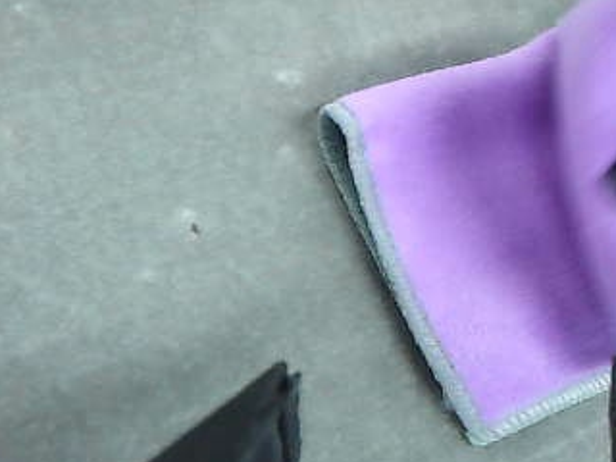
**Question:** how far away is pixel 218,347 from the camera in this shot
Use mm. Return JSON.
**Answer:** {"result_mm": 277}

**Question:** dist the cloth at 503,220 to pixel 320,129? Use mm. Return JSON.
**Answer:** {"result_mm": 73}

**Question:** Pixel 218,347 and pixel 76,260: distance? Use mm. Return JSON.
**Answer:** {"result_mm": 50}

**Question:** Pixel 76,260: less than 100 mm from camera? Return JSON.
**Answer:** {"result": false}

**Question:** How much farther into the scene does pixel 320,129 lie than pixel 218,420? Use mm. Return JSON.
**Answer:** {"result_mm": 204}

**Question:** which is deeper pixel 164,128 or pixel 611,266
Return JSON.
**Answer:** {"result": "pixel 164,128"}

